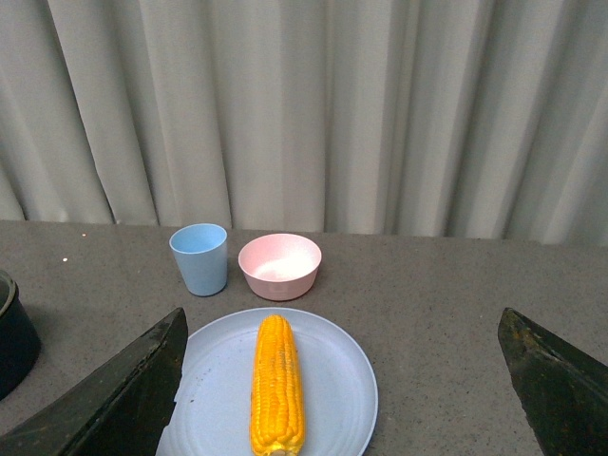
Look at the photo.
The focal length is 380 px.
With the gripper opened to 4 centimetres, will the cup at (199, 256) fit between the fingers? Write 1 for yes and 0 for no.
0

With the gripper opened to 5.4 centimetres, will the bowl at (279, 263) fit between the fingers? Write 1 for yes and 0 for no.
0

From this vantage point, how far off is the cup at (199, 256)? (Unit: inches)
About 19.7 inches from the camera.

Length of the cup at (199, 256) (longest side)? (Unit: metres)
Around 0.103 metres, longest side.

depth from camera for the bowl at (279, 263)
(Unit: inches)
I'd say 23.8 inches.

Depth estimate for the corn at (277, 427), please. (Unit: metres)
It's 0.318 metres away.

